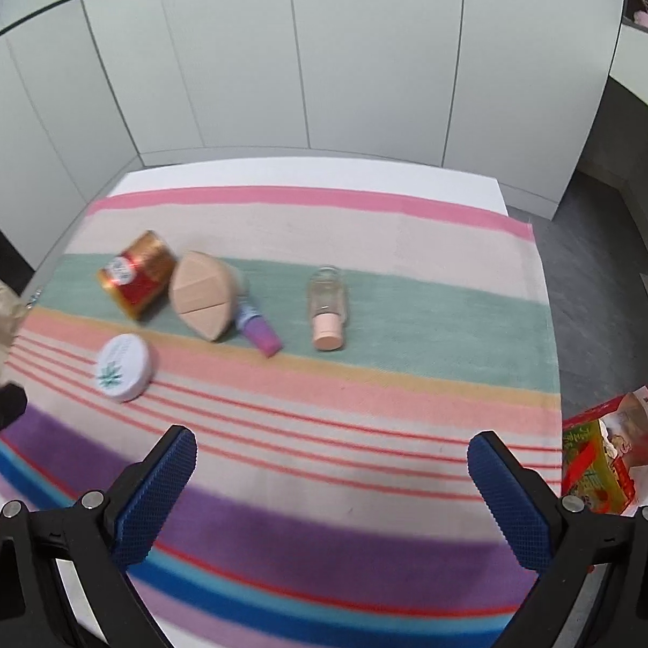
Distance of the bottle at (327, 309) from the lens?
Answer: about 23.2 cm
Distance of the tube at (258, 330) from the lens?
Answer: about 23.6 cm
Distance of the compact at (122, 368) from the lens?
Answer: about 22.5 cm
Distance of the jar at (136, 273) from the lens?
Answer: about 23.2 cm
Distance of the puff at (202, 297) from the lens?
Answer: about 23.0 cm
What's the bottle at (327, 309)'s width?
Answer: about 2.7 cm
